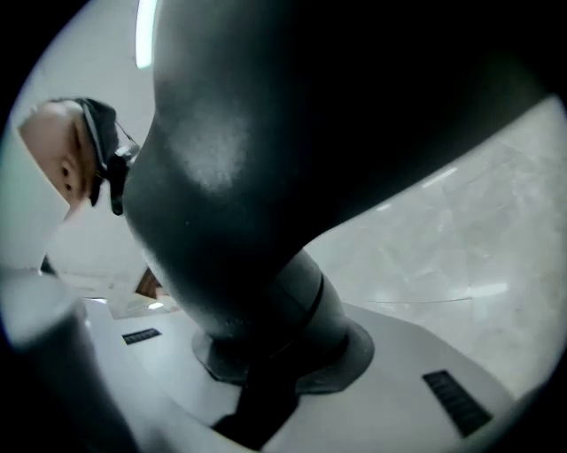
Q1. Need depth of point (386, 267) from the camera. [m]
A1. 0.481m.

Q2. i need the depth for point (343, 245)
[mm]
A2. 849mm from the camera.

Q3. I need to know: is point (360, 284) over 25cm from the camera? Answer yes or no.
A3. Yes

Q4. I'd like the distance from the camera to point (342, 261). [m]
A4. That's 0.762m.

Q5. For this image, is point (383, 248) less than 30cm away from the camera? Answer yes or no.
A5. No

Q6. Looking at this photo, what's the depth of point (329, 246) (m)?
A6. 0.886m from the camera.

